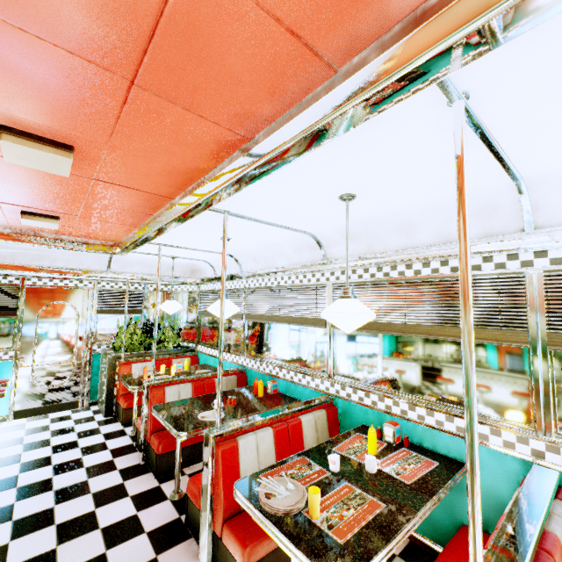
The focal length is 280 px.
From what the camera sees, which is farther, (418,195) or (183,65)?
(418,195)

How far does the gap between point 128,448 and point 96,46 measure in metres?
4.98

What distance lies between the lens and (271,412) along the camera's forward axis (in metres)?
2.97

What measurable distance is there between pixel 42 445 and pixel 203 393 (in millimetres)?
2577

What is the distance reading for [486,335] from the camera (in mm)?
2316

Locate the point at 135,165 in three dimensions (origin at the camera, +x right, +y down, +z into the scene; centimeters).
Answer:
(-108, -86, 209)

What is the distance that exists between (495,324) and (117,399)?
6157mm

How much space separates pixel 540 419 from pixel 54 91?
11.9ft

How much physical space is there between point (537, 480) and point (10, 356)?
756 centimetres

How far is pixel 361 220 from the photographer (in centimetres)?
292

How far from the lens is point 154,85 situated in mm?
1309

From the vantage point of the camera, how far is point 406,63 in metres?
0.95

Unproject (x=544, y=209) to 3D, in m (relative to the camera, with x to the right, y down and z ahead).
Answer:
(1.89, -0.51, 2.02)

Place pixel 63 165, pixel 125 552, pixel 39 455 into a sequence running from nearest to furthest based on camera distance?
pixel 63 165, pixel 125 552, pixel 39 455

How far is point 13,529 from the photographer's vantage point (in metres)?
2.74

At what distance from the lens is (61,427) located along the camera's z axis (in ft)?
16.3

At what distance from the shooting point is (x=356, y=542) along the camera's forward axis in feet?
5.13

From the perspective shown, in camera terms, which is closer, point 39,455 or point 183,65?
point 183,65

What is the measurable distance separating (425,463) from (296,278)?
2578 mm

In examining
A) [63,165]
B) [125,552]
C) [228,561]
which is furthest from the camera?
[125,552]

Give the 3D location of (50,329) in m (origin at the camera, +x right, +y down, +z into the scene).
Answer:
(-4.64, 0.98, 5.66)

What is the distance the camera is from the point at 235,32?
1044mm

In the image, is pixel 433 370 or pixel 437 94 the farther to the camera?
pixel 433 370
